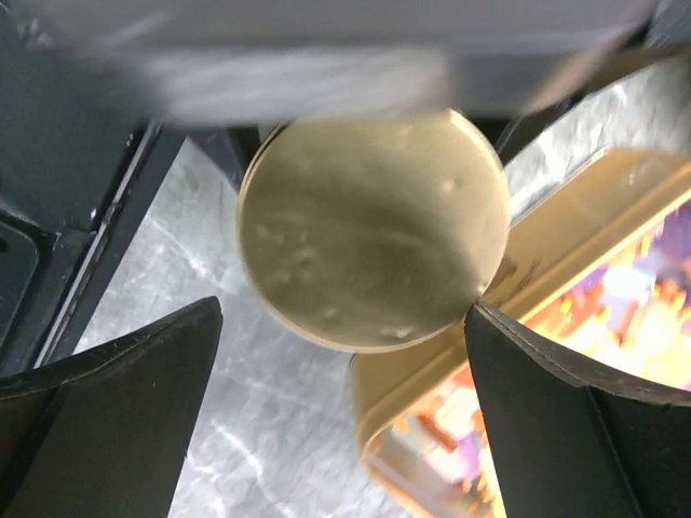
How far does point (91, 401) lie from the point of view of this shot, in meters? 0.079 m
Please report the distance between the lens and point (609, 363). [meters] 0.221 m
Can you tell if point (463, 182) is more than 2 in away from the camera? Yes
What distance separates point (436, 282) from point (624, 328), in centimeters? 14.6 cm
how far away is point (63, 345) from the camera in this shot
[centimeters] 20.6 cm
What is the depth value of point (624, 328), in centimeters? 21.8 cm
